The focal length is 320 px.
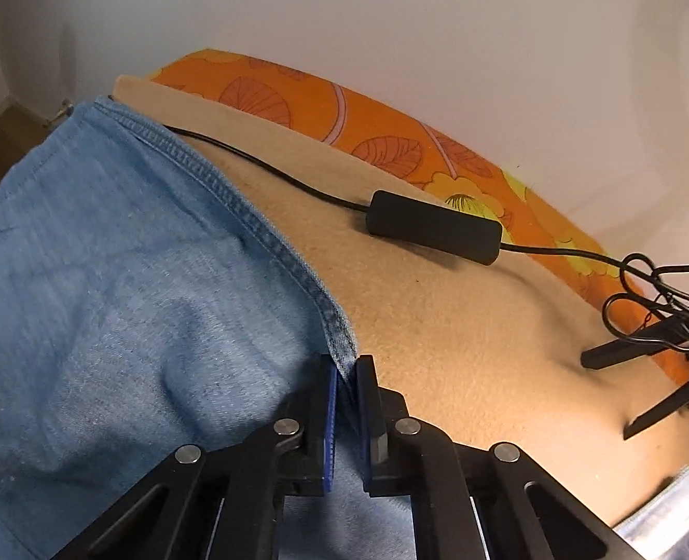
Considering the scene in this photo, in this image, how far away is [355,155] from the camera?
195 millimetres

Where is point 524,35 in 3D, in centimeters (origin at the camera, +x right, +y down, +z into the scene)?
(12.2, -16.7, 14.5)

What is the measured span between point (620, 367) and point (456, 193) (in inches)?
7.25

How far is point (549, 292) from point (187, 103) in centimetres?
27.6

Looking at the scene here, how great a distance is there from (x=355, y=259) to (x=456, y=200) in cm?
9.1

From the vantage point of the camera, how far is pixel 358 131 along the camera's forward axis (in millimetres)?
207

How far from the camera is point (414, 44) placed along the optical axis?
191 millimetres

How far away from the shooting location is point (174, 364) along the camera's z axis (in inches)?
3.98

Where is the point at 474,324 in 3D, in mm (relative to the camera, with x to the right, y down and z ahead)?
(66, 23, 153)

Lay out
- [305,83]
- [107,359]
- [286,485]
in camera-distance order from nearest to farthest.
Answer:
1. [286,485]
2. [107,359]
3. [305,83]

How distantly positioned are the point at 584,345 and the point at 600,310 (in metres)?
0.046

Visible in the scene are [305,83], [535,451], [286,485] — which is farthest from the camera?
[305,83]

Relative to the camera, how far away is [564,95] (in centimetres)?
16.3

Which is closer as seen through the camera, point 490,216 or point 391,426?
point 391,426

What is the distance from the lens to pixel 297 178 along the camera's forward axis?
0.546 feet

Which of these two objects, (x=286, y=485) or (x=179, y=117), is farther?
(x=179, y=117)

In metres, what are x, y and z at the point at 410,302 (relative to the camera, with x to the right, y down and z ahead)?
(0.031, 0.011, 0.150)

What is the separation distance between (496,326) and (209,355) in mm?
139

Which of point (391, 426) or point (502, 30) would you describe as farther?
point (502, 30)

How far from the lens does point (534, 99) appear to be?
179 mm

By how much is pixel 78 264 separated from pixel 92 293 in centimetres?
2.1

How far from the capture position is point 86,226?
4.64 inches

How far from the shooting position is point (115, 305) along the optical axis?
0.102 meters
